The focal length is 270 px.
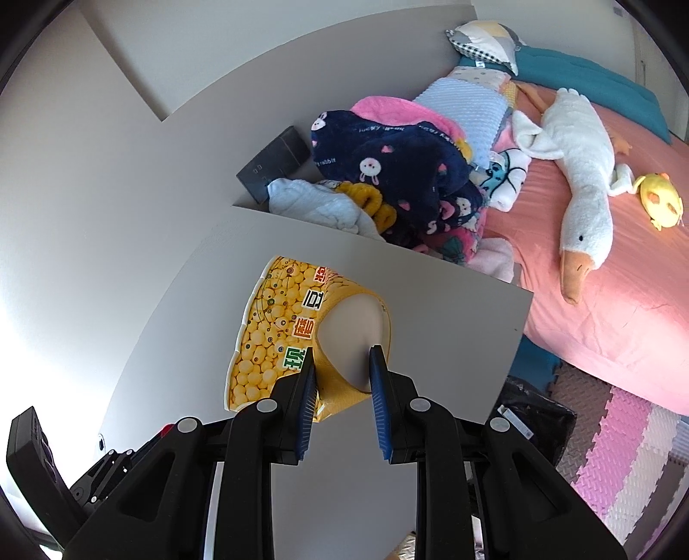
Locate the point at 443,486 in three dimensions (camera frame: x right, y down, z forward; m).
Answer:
(0.022, 0.044, 0.044)

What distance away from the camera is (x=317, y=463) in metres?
0.190

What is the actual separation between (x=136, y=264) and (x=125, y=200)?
0.367 feet

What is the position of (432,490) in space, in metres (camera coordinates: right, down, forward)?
(0.019, 0.044, 0.043)

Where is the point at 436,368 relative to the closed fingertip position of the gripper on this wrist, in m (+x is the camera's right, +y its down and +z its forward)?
(0.073, 0.028, 0.069)

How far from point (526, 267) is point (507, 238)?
82mm

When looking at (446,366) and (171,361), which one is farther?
(171,361)

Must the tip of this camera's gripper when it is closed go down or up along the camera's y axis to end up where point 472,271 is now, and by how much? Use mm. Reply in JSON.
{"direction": "up", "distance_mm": 53}

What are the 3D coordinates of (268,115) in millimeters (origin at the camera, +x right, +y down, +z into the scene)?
(-152, -347, 431)

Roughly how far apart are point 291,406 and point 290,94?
589 millimetres

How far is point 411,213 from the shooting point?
0.408 metres

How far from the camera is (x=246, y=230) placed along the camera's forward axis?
1.273 ft

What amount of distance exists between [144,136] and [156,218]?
5.64 inches

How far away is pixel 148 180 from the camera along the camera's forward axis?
1.023 ft

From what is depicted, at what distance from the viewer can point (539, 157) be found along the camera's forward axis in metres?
0.515

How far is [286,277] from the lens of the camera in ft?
0.515

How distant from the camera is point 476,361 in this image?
0.189 meters

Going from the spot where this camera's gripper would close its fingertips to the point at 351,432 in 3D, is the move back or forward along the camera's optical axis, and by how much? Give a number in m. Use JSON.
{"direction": "forward", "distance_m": 0.067}

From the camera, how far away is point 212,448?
0.061 metres

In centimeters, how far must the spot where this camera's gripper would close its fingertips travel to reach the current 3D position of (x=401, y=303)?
12.2

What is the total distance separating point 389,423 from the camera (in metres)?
0.069

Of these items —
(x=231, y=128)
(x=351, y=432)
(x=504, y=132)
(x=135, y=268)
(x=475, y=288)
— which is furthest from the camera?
(x=504, y=132)

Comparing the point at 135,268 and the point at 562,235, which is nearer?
the point at 135,268

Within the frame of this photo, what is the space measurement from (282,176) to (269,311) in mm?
449

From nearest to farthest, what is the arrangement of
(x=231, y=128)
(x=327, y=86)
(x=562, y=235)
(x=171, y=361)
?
(x=171, y=361) < (x=231, y=128) < (x=562, y=235) < (x=327, y=86)

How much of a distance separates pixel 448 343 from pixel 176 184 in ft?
1.490

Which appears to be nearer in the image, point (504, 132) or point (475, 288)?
point (475, 288)
